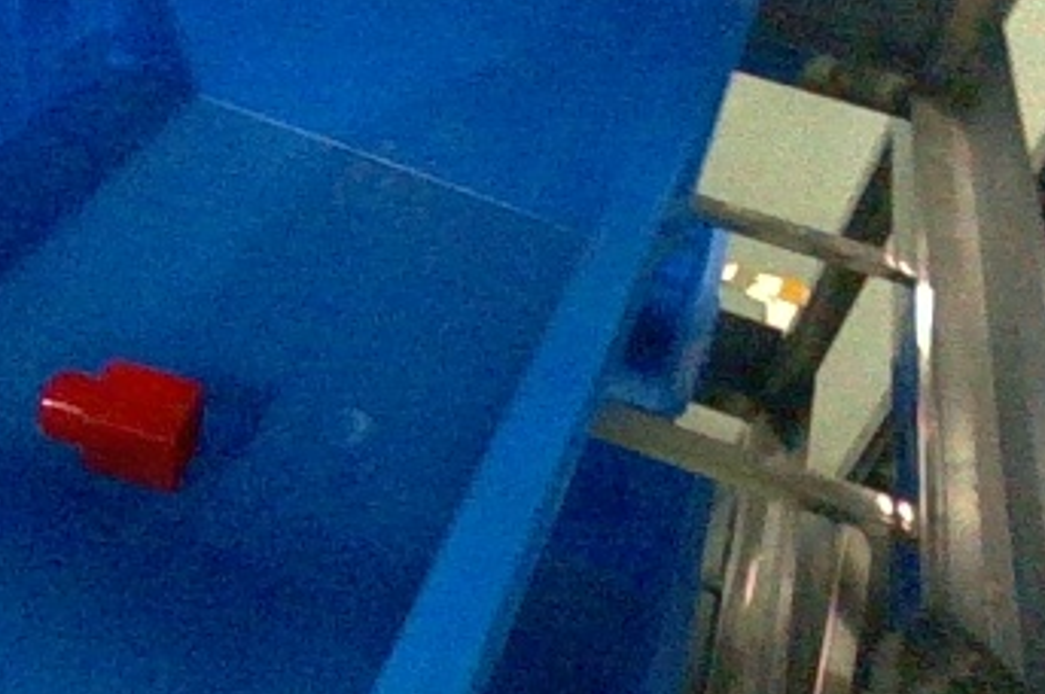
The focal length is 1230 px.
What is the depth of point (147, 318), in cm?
52.9
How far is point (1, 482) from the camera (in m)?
0.451
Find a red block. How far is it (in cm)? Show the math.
Location: (123, 418)
Opposite edges: (39, 396), (200, 442)
Size in the image = √((200 - 39)² + (442 - 396)²) = 167 px
True size ≈ 6.2 cm
Distance = focal length · true size / size in the image = 1230 · 6.2 / 167 = 45.7 cm
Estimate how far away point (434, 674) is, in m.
0.237
